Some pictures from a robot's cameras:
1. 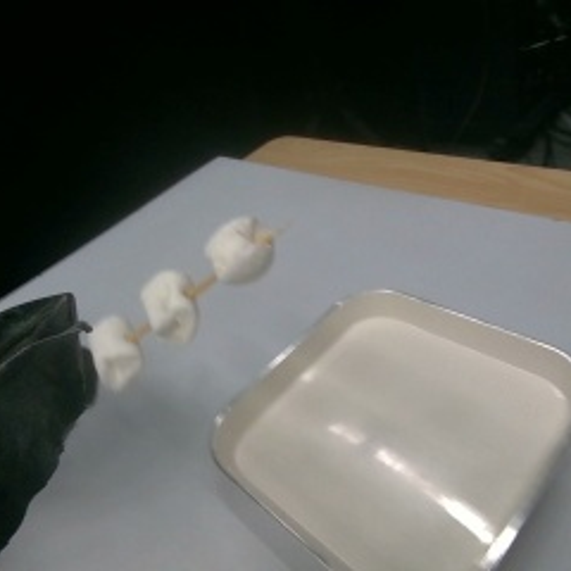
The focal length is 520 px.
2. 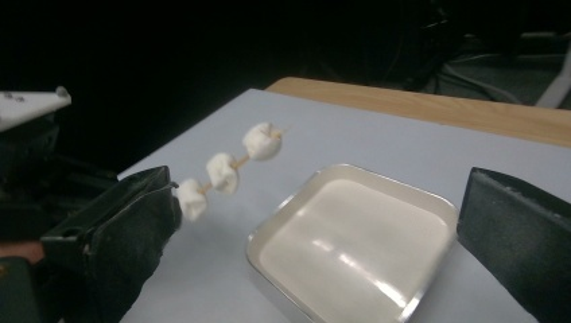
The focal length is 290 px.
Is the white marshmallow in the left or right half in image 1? Left
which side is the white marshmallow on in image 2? Left
